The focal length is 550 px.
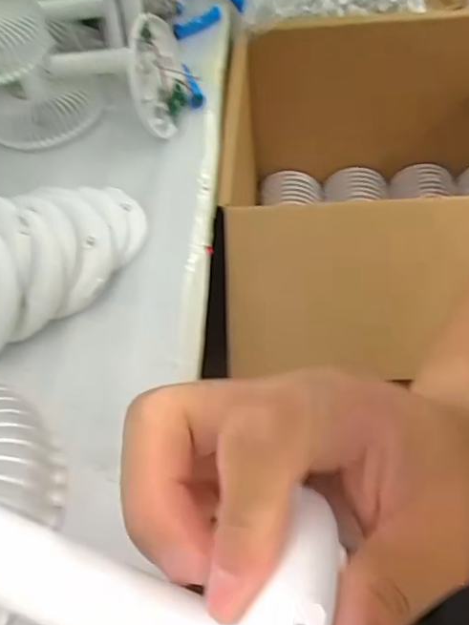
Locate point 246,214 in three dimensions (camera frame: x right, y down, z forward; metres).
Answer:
(0.012, -0.098, 0.559)

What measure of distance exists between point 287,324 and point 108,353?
208 mm

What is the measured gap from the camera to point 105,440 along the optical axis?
40.2 cm

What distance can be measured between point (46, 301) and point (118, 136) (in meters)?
0.253

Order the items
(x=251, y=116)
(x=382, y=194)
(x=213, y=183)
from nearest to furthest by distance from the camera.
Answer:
(x=213, y=183) < (x=251, y=116) < (x=382, y=194)

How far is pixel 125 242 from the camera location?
499mm

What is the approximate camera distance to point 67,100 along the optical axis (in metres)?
0.616

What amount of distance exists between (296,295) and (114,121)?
0.282m

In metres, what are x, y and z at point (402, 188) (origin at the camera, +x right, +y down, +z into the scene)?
(0.289, -0.213, 0.966)

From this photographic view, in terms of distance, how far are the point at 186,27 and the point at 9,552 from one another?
715mm

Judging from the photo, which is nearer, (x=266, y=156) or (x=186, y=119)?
(x=186, y=119)

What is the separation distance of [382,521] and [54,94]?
1.939ft

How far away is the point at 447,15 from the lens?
2.514 ft

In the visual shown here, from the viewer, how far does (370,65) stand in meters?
0.779

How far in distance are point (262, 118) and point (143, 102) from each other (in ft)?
1.206

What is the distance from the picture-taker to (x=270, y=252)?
1.835ft

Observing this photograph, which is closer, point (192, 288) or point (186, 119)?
point (192, 288)

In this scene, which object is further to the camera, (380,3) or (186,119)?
(380,3)

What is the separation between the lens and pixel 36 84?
0.596 m

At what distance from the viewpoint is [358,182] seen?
963 mm

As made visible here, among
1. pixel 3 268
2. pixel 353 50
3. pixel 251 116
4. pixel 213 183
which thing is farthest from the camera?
pixel 251 116

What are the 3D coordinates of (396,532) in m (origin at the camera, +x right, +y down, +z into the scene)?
(0.045, 0.062, 0.151)

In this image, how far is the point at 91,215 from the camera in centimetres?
48.2
